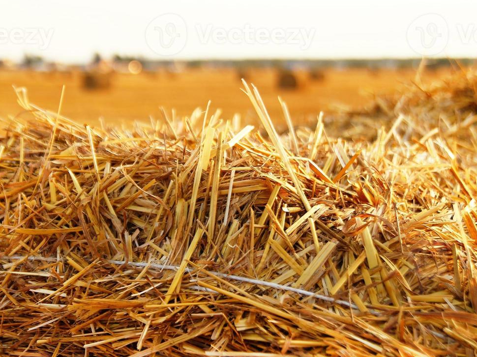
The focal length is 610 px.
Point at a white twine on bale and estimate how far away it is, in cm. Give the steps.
Position in the image: (244, 279)
Edges: (107, 260), (376, 312)
Apparent size = √((376 - 107)² + (312 - 260)²) = 274 px
Physical size ≈ 24.0 cm
Depth = focal length · physical size / apparent size = 610 · 24.0 / 274 = 53.4 cm
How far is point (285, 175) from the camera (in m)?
0.60
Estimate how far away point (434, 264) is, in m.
0.55
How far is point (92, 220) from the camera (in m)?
0.59
